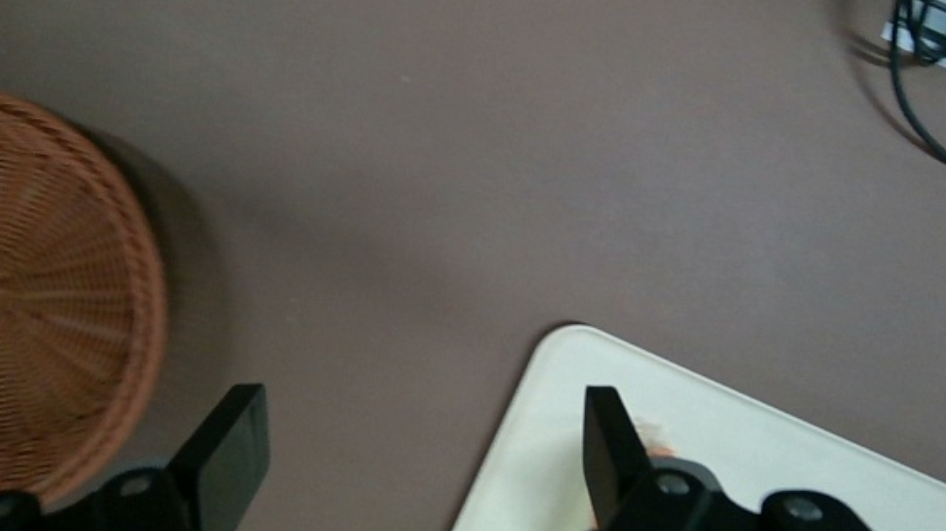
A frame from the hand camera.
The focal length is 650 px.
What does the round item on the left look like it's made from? It looks like it's woven from brown wicker or a similar material.
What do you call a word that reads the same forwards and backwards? It's called a palindrome.
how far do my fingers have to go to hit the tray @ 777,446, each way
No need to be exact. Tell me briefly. 0.24 m right, 0.19 m down and 0.29 m forward, gripper frame.
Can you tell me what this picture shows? A gripper's two black fingers reach in over a greyish-brown surface, with part of a round woven basket on the left, a white board or tray with rounded corners at the bottom right, and a dark cable in the top right corner.
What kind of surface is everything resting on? A plain, greyish-brown flat surface
